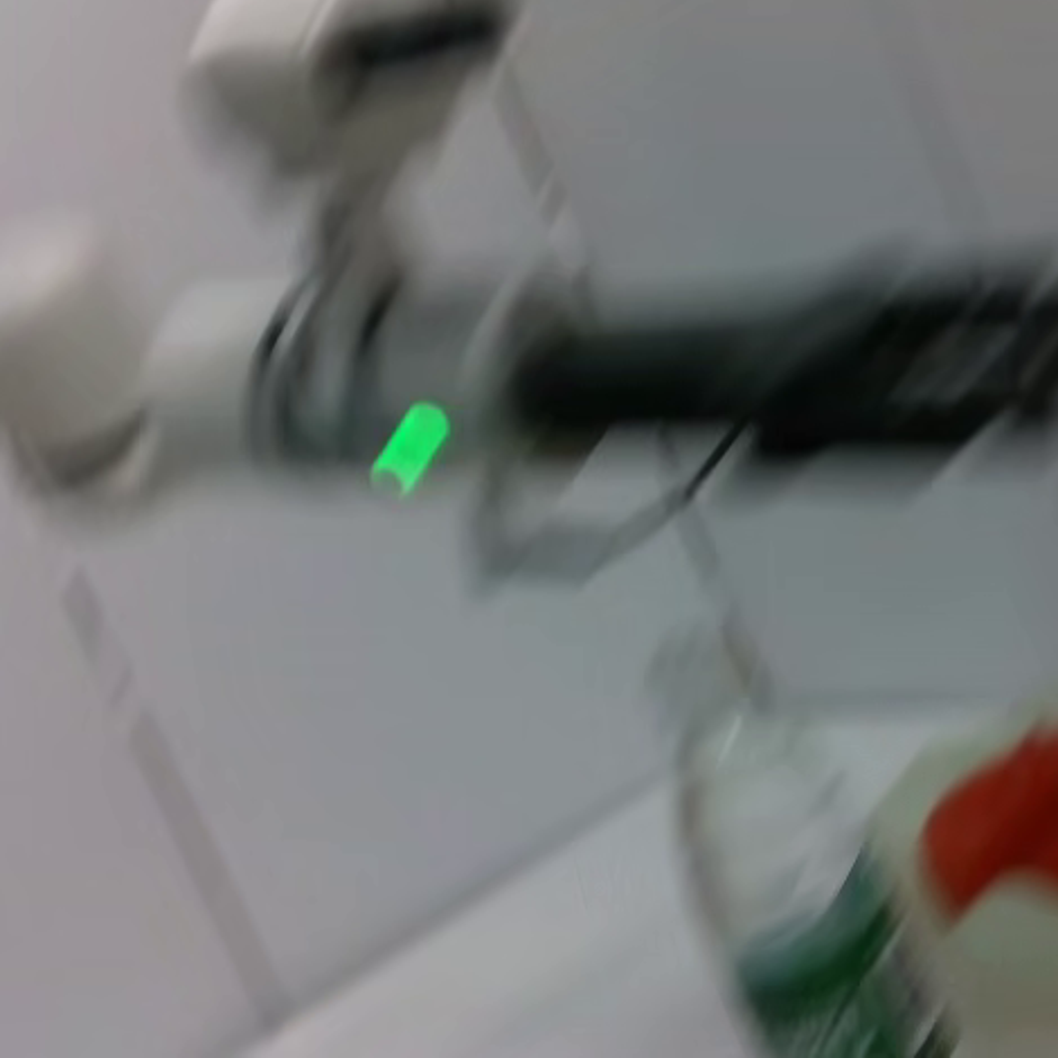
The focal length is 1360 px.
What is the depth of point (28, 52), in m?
0.88
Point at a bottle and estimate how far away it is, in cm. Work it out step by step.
Position in the image: (793, 906)
Endpoints: (694, 896), (860, 827)
Size in pixels = √((860 - 694)² + (896 - 827)²) = 180 px
Real size ≈ 5.7 cm
Distance from the camera = focal length × real size / size in pixels = 1360 × 5.7 / 180 = 43.1 cm
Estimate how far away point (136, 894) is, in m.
0.88
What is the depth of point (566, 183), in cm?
100.2
